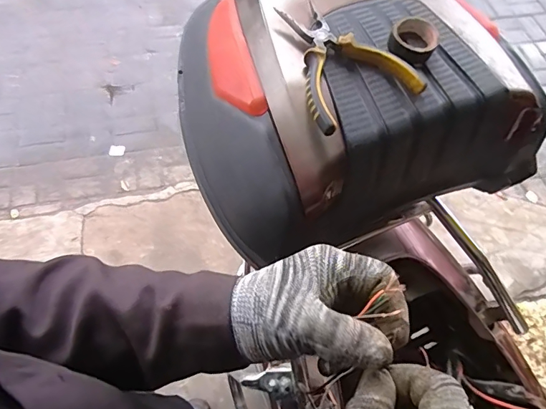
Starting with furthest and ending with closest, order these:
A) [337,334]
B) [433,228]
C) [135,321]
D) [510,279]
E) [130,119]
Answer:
[130,119] > [433,228] > [510,279] > [135,321] > [337,334]

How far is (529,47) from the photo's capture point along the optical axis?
2.42 meters

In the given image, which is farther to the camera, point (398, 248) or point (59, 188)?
point (59, 188)

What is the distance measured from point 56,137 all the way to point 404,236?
1.72 m

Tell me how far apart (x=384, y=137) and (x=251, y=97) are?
130 millimetres

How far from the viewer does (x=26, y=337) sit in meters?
0.29

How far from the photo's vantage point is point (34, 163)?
5.979 ft

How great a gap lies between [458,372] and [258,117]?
1.700 ft

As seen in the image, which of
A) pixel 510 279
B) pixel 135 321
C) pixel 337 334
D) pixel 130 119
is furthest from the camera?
pixel 130 119

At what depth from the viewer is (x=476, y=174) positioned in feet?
1.63

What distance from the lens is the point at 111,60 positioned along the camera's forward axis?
2.15 meters

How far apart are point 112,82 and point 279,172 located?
1.96 metres

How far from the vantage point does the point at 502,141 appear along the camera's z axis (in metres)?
0.46

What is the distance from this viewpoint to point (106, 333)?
295mm

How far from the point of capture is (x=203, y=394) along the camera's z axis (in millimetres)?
1324

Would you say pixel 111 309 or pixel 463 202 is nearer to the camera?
pixel 111 309

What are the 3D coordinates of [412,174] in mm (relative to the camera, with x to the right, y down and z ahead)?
(145, -32, 455)

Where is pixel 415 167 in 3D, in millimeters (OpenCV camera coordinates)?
(146, -38, 448)

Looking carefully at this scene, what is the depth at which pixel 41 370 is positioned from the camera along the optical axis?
247 millimetres

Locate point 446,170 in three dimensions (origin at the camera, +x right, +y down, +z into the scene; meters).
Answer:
(0.187, -0.038, 0.474)

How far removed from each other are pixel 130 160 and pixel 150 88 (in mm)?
419

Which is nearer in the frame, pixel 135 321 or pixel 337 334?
pixel 337 334

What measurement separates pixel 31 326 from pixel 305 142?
0.26 m
